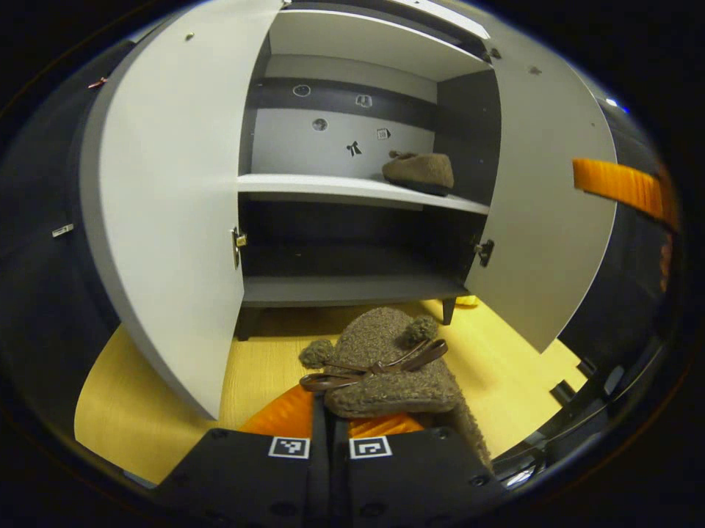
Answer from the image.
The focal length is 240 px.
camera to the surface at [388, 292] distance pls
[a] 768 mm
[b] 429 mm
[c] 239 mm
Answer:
[b] 429 mm
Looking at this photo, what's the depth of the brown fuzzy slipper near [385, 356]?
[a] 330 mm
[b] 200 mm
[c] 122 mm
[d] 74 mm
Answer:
[c] 122 mm
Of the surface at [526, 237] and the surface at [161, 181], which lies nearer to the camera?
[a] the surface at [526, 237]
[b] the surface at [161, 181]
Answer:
[b] the surface at [161, 181]
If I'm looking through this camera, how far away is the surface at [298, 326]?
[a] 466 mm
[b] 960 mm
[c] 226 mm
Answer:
[a] 466 mm
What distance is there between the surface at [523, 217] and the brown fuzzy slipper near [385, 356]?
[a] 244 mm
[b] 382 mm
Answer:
[b] 382 mm
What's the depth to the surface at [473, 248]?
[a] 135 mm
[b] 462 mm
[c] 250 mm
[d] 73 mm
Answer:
[b] 462 mm
